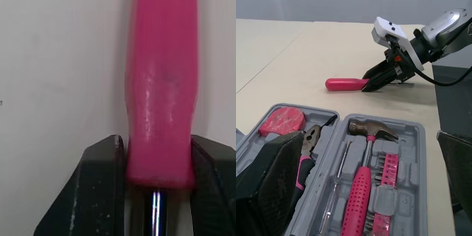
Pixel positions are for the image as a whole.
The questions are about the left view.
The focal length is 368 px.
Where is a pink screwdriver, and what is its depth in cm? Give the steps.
Pixel: (162, 60)
Edge pixels: (130, 133), (190, 133)
Apparent span = 190 − 130 = 60 px
Actual span ≈ 1.5 cm
Depth = focal length × actual span ÷ apparent span = 368 × 1.5 ÷ 60 = 9.2 cm
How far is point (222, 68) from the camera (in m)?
0.11
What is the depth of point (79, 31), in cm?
11.5
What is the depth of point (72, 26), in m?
0.12
